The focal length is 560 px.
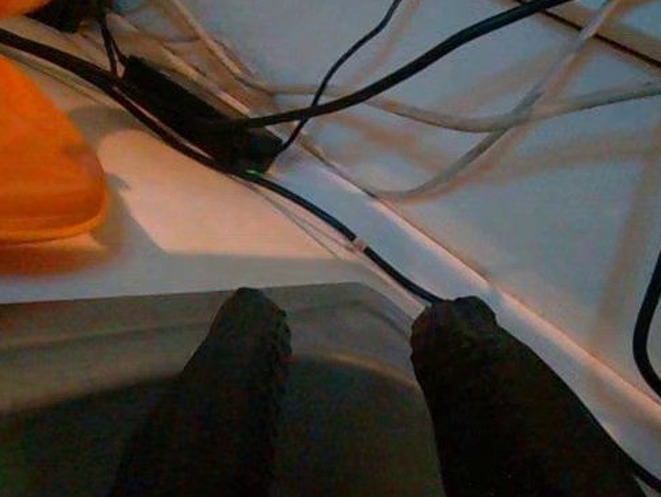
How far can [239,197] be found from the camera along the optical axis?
1.190 feet

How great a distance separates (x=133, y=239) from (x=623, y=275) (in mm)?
276

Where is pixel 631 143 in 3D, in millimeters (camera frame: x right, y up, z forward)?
(172, 60, 316)

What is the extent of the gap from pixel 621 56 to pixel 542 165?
0.072 metres

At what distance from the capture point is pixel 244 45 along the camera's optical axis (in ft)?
1.554

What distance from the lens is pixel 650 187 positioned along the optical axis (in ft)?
1.027

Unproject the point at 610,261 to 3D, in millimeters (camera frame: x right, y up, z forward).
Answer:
(168, -8, 329)

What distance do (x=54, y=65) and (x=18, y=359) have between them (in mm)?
324

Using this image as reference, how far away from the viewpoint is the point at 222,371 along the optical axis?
0.073 m

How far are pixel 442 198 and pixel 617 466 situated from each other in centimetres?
33.1

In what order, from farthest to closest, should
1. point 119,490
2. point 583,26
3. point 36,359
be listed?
1. point 583,26
2. point 36,359
3. point 119,490

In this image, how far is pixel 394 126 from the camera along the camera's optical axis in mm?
396

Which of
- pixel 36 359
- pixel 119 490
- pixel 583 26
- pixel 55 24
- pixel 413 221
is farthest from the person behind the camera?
pixel 55 24

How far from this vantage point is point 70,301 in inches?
6.63

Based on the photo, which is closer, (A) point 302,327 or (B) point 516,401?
(B) point 516,401

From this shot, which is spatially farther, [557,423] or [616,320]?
[616,320]

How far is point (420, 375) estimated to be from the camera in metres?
0.098

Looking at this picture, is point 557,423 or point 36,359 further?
point 36,359

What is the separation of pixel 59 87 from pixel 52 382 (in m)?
0.281

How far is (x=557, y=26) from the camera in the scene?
1.096 ft

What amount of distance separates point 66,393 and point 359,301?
189mm

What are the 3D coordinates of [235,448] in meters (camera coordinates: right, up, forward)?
(-0.011, -0.024, 0.063)

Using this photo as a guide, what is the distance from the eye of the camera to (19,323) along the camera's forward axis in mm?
147
